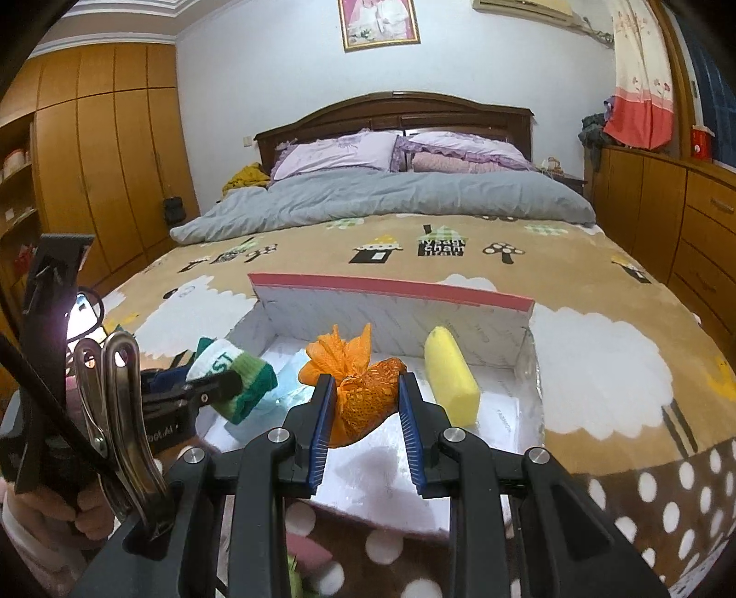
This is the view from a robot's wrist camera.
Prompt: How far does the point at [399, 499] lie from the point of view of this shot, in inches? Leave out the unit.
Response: 6.6

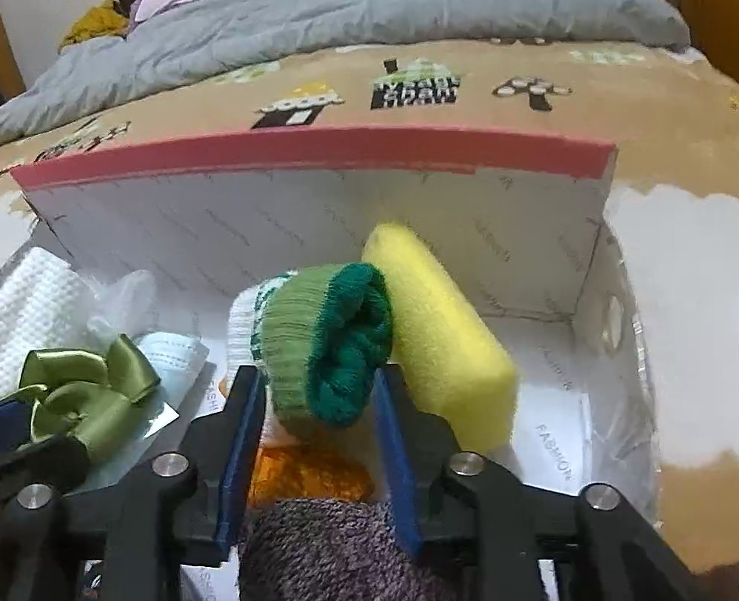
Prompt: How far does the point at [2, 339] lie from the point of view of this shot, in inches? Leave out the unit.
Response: 5.9

